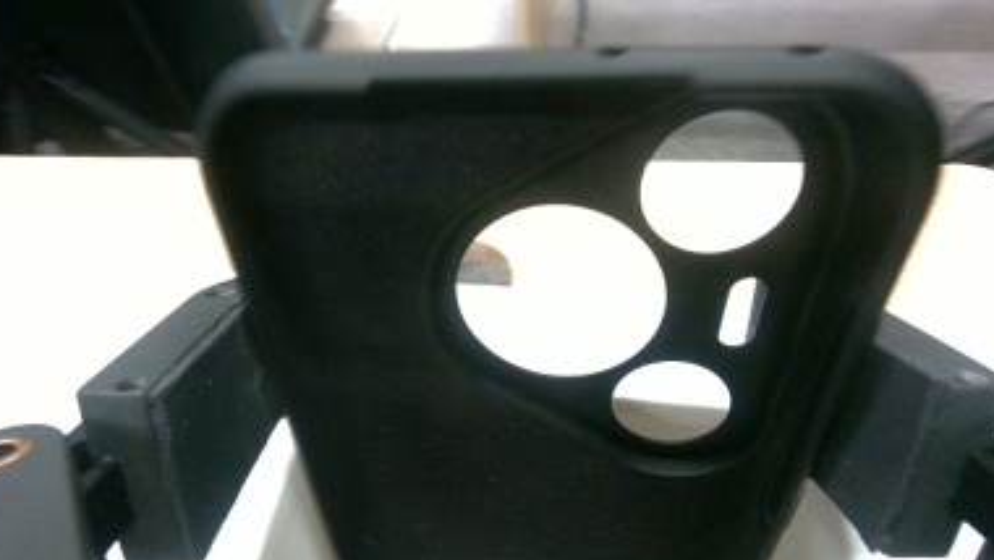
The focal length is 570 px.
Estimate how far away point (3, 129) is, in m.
1.204
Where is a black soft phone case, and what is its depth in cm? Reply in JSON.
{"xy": [516, 516], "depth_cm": 9.1}
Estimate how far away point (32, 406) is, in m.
0.240
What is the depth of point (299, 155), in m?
0.066
